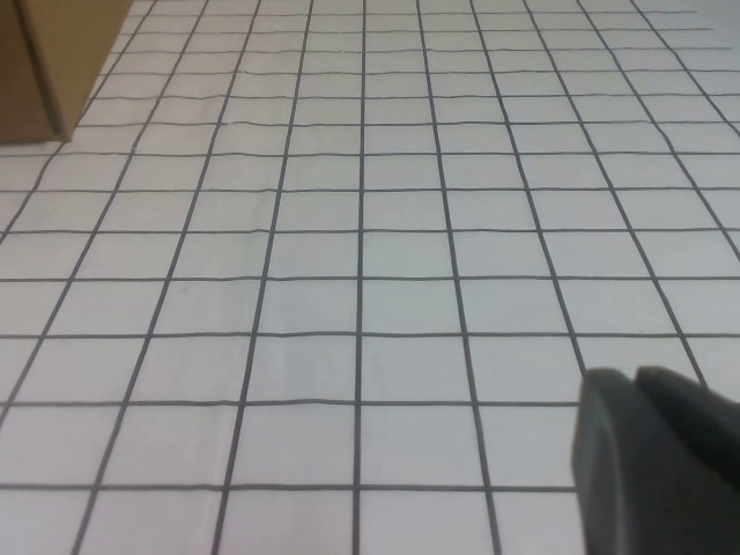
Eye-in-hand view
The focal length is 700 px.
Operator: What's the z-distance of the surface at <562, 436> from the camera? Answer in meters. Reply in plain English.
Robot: Roughly 0.268 m from the viewpoint.
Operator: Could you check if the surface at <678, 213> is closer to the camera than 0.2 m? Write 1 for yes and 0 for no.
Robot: 0
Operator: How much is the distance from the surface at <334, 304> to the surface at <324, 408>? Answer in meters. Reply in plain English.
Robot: Straight line: 0.061 m.
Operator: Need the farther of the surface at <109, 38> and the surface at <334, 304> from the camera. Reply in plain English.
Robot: The surface at <109, 38> is further away.
